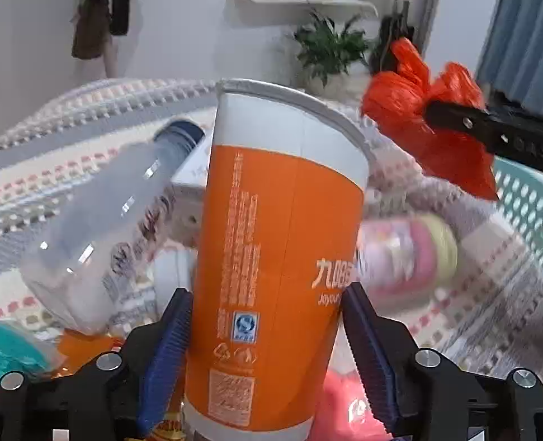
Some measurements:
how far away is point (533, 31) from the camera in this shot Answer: roughly 1735 mm
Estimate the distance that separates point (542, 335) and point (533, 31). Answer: roughly 2794 mm
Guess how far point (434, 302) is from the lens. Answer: roughly 214 mm
